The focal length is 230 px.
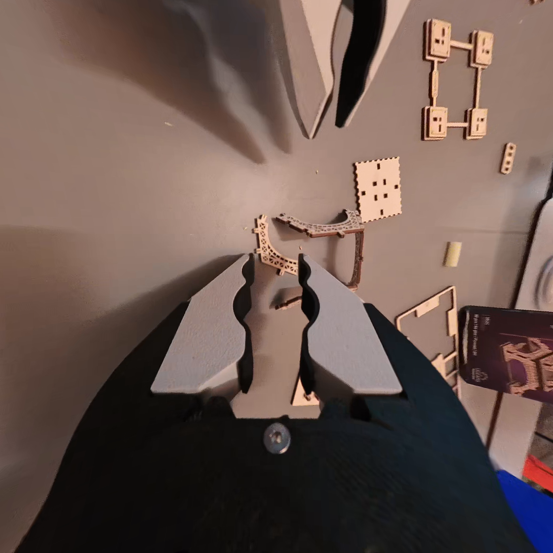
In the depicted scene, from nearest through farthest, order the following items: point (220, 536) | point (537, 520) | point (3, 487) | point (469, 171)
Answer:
point (220, 536)
point (3, 487)
point (469, 171)
point (537, 520)

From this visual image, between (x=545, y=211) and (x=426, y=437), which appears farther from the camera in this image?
(x=545, y=211)

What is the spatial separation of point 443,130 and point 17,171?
293mm

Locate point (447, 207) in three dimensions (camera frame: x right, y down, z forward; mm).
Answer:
(170, -69, 231)

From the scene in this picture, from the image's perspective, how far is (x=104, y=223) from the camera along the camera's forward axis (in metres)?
0.124

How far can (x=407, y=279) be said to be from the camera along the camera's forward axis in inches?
8.94

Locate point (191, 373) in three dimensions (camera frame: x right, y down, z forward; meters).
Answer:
(-0.024, 0.028, 0.067)

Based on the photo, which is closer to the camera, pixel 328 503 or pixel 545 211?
pixel 328 503

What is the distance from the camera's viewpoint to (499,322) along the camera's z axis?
0.823 ft

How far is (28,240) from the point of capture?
4.44 inches

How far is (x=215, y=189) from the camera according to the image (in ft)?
0.469

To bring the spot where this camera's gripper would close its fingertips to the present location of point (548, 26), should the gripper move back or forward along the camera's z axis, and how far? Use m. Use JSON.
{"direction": "forward", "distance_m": 0.090}

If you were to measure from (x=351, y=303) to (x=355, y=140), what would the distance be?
14.4 centimetres

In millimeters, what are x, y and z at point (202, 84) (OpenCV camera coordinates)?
(-41, -107, 130)

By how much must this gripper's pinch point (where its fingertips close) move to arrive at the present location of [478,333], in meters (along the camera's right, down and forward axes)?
(0.229, 0.080, 0.110)

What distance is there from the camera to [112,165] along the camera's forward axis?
12.0 cm

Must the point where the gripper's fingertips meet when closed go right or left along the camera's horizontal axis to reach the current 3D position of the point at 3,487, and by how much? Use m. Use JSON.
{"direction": "left", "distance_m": 0.148}

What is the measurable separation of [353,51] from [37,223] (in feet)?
0.547

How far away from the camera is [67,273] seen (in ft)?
0.397

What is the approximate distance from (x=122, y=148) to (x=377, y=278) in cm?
20.5

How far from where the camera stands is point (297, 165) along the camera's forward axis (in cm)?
16.1

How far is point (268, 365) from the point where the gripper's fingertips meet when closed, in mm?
89

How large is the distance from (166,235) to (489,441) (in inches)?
21.56

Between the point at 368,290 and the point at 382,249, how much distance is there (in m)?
0.039

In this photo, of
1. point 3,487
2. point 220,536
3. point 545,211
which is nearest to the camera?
point 220,536

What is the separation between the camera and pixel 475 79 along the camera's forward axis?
21.4 centimetres

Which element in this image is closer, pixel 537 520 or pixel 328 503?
pixel 328 503
